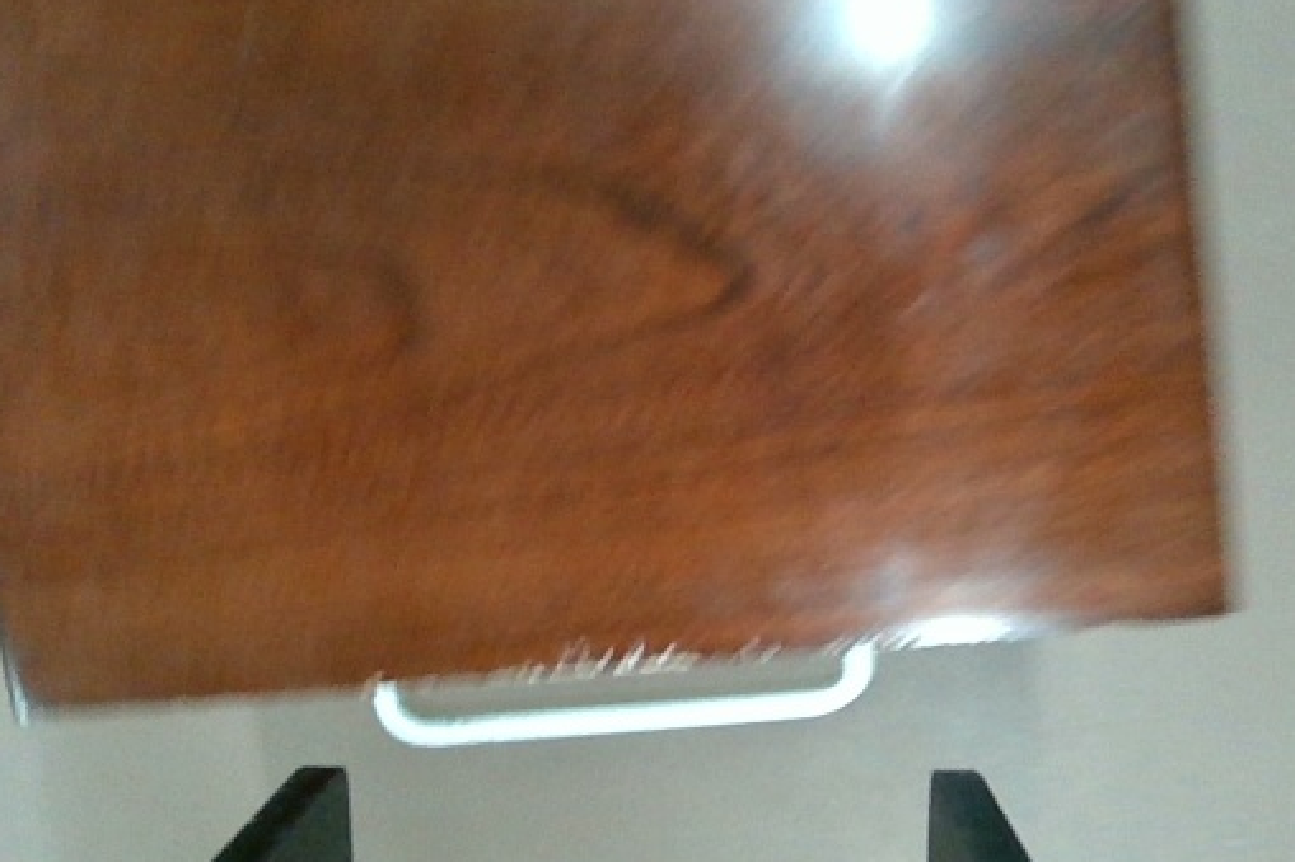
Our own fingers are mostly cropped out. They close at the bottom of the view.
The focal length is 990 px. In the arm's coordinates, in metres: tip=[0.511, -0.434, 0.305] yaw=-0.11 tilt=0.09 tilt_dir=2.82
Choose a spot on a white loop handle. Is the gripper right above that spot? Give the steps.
White loop handle: at (825, 703)
Going straight down, the gripper lands at: (696, 656)
Error right in the picture ≈ 0.040 m
Error up in the picture ≈ -0.083 m
Picture right, in the arm's axes = (cos(yaw), sin(yaw)) = (cos(-0.11), sin(-0.11)) = (0.994, -0.110)
Picture up, in the arm's axes = (-sin(yaw), cos(yaw)) = (0.110, 0.994)
Move = error right × picture right + error up × picture up = 0.040 × (0.994, -0.110) + (-0.083) × (0.110, 0.994) = (0.031, -0.087) m
Target = tip + move = (0.511, -0.434) + (0.031, -0.087) = (0.542, -0.521) m
Length of the move = √(0.031² + (-0.087)²) = 0.092 m
Lined up (within 0.02 m)? 0.092 ≥ 0.02, so no
